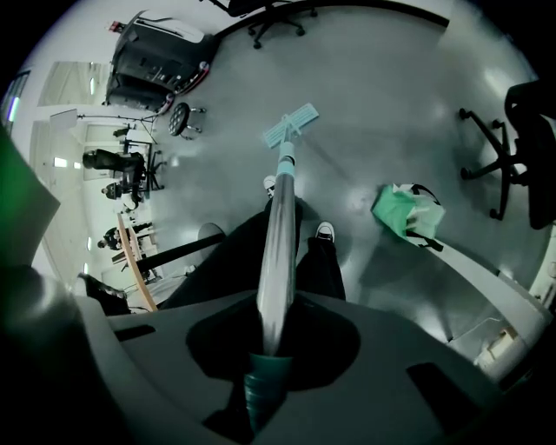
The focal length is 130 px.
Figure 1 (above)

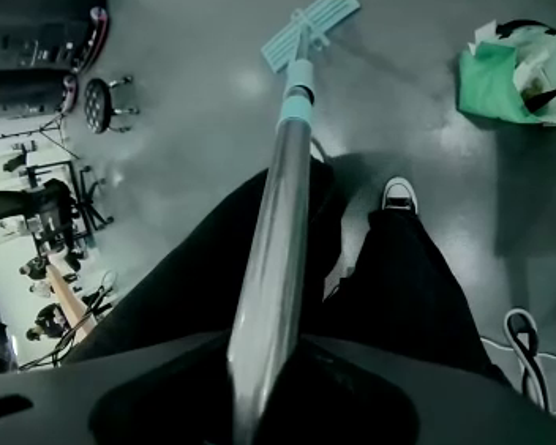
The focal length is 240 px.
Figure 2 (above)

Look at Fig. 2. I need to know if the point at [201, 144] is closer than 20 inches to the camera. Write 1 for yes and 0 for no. 0
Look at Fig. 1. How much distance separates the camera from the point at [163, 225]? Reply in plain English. Depth: 72.6 inches.
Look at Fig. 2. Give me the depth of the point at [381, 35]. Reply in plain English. It's 22.6 inches away.
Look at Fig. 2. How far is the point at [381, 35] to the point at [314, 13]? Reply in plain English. They're about 8.9 inches apart.
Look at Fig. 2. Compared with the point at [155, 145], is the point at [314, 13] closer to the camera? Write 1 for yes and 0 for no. 1
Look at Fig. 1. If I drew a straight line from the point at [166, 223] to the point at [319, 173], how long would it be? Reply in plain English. 91.6 inches
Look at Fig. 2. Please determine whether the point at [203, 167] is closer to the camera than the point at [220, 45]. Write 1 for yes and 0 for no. 0
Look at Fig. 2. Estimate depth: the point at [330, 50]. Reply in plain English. It's about 26.1 inches away.
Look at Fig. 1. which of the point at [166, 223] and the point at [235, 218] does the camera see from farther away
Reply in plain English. That's the point at [166, 223].
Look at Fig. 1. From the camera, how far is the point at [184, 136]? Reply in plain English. It's 41.3 inches away.
